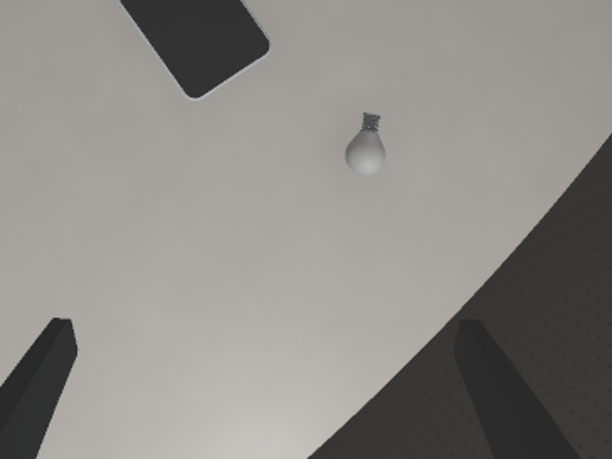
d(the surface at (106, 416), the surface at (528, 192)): 16.7in
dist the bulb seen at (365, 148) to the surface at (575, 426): 20.6in
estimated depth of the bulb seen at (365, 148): 15.4in
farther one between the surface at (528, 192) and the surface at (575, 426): the surface at (575, 426)
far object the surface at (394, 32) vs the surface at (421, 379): the surface at (421, 379)
